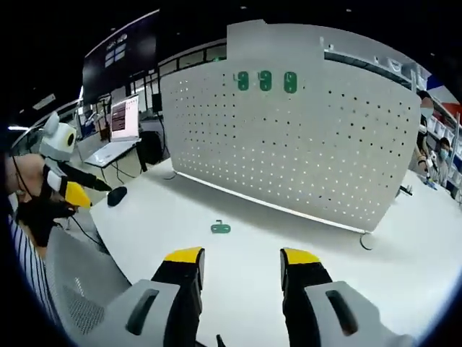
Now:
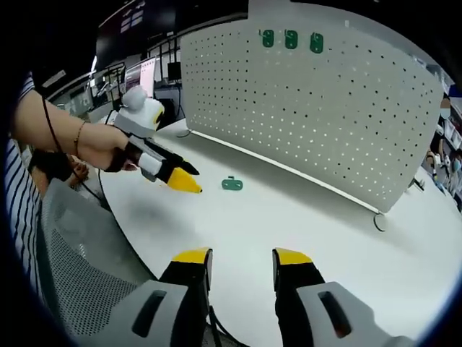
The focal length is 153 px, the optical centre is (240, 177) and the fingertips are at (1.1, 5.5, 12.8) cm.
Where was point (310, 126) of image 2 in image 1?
[289, 166]
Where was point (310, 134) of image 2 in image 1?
[290, 173]
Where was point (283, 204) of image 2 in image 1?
[269, 242]
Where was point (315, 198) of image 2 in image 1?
[300, 231]
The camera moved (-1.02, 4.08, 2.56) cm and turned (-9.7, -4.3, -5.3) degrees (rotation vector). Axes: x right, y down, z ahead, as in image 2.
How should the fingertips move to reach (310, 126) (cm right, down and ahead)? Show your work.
Match in image 1: (289, 166)
Lens distortion: too large to triangulate
Depth: about 29.0 cm
Right of the camera: about 14.9 cm
Down from the camera: about -10.9 cm
Offset = (right, down, depth) - fingertips = (14.9, -10.9, 29.0) - (1.1, 5.5, 12.8) = (13.8, -16.4, 16.2) cm
Is that point where the fingertips would close? no
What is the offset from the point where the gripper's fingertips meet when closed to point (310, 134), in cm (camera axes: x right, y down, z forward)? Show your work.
Match in image 1: (290, 173)
Lens distortion: too large to triangulate
Depth: about 29.8 cm
Right of the camera: about 15.3 cm
Down from the camera: about -9.5 cm
Offset = (right, down, depth) - fingertips = (15.3, -9.5, 29.8) - (1.1, 5.5, 12.8) = (14.2, -15.0, 17.0) cm
Is that point where the fingertips would close? no
